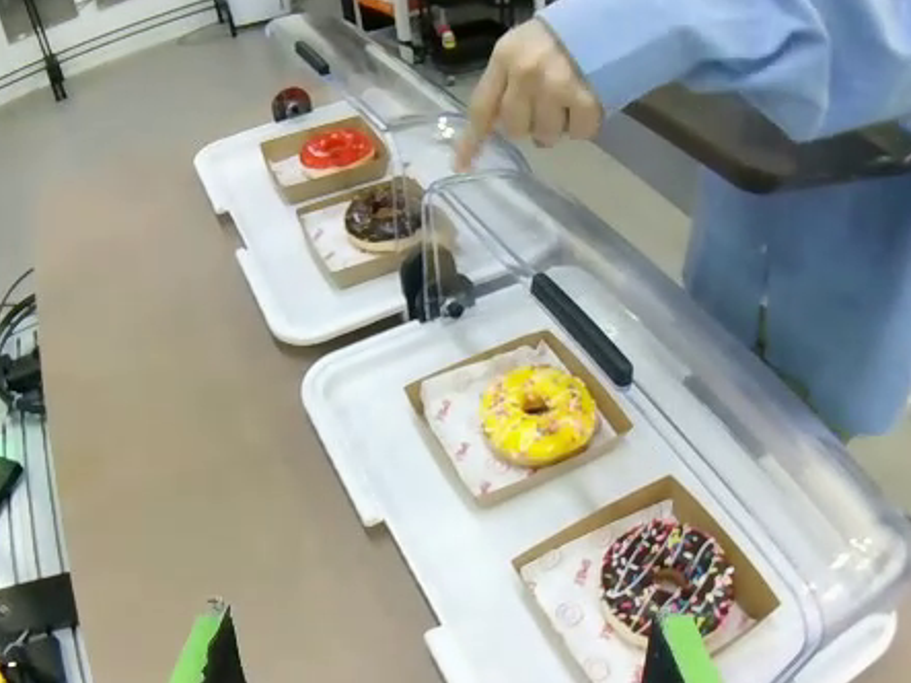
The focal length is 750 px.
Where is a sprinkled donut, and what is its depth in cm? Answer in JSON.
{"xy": [663, 568], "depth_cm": 47.5}
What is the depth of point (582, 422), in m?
0.571
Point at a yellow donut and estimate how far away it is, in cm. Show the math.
Position in the image: (539, 412)
Edge pixels: (487, 440), (587, 390)
Span in pixels = sqrt((587 - 487)^2 + (440 - 390)^2) = 112 px
Actual span: about 9.1 cm
Depth = focal length * actual span / span in pixels = 750 * 9.1 / 112 = 60.9 cm
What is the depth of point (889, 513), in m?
0.338
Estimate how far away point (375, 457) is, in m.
0.607
